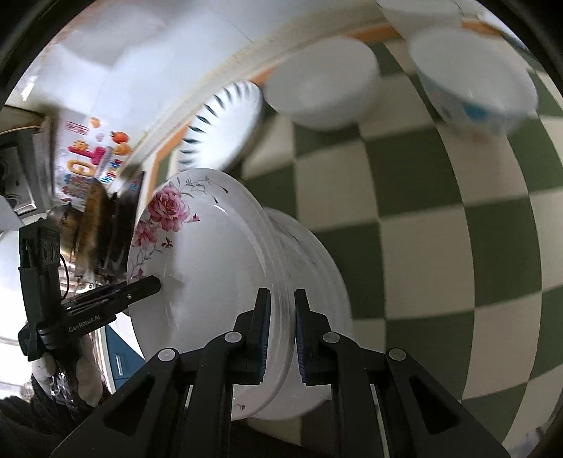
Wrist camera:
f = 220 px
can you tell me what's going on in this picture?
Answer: a black gripper is near a white plate with pink flowers, with more dishes around it on a checkered surface.
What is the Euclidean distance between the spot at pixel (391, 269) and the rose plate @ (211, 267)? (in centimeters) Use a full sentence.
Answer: The direct distance between the spot at pixel (391, 269) and the rose plate @ (211, 267) works out to 13.3 cm.
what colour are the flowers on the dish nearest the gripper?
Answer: pink
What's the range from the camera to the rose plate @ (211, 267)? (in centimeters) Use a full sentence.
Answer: The rose plate @ (211, 267) appears at a camera distance of 15.9 cm.
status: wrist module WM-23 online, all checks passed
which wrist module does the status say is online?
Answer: WM-23
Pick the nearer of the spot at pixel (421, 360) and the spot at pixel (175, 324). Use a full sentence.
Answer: Between the spot at pixel (421, 360) and the spot at pixel (175, 324), the one that comes first in depth is the spot at pixel (421, 360).
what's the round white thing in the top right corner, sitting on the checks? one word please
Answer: bowl
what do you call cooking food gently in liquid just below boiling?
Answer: simmering
